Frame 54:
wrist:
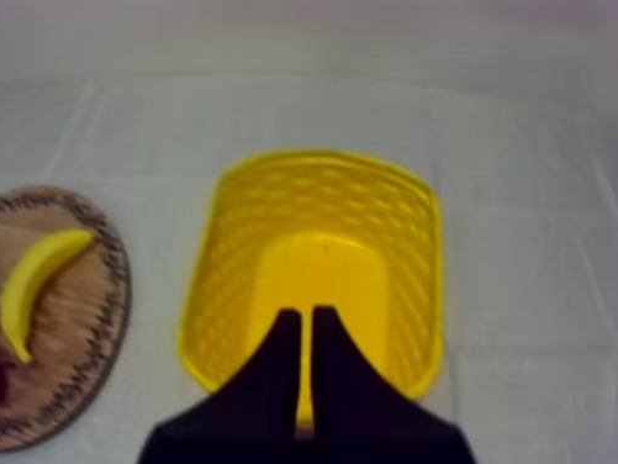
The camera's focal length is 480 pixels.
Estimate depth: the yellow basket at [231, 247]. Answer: 0.404 metres
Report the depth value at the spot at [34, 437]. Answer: 0.351 metres
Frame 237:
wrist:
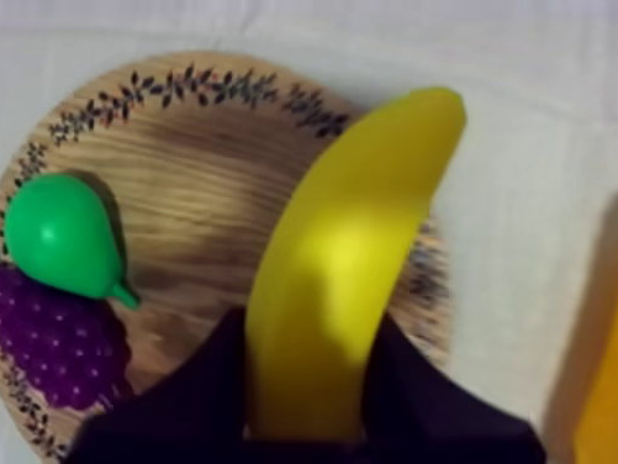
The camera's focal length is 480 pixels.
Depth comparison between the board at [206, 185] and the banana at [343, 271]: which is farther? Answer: the board
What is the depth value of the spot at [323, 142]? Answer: 0.259 metres
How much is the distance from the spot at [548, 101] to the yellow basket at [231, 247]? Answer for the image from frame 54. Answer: 0.503 metres
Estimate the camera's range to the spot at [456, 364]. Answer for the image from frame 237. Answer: 0.270 metres
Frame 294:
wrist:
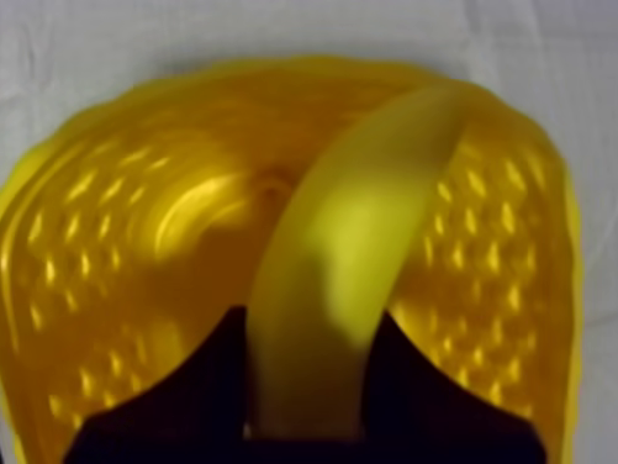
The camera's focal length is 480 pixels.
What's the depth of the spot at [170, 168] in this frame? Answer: 0.195 metres
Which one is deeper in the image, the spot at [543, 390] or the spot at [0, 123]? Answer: the spot at [0, 123]
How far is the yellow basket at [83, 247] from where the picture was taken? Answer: 0.161 metres
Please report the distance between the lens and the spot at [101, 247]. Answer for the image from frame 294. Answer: 0.172 metres
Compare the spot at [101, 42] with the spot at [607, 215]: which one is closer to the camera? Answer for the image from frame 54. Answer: the spot at [607, 215]
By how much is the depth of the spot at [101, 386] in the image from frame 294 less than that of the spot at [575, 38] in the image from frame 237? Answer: 0.106 metres
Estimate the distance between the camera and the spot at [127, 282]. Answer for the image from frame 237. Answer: 0.272 metres
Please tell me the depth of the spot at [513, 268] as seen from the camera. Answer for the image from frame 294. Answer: 0.167 metres
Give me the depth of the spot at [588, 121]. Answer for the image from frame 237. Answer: 0.268 metres
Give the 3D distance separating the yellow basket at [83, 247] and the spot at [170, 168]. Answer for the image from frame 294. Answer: 0.052 metres
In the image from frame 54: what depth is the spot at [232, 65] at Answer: 0.618 metres
